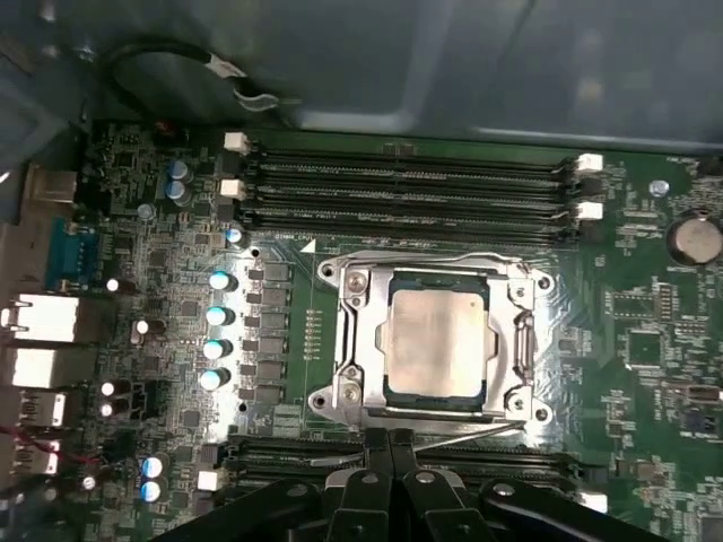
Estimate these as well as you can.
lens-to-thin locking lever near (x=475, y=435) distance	18.6 centimetres.
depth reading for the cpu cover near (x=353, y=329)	18.7 centimetres.
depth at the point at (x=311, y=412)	18.8 centimetres.
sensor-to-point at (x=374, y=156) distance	19.8 centimetres.
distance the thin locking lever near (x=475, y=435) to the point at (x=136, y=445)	14.1 centimetres.
